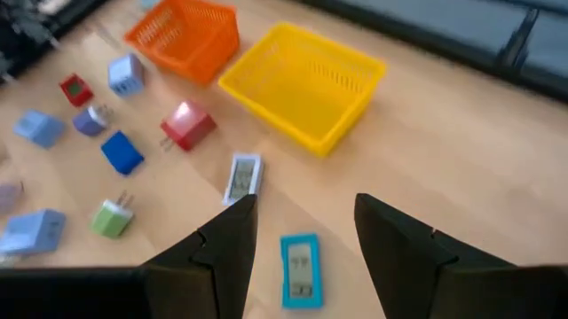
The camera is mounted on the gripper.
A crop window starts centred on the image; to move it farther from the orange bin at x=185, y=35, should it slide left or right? right
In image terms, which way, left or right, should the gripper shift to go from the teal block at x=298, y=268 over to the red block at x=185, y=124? left
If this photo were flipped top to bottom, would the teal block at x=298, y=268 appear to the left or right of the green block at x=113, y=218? right
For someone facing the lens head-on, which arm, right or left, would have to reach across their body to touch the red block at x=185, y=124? left
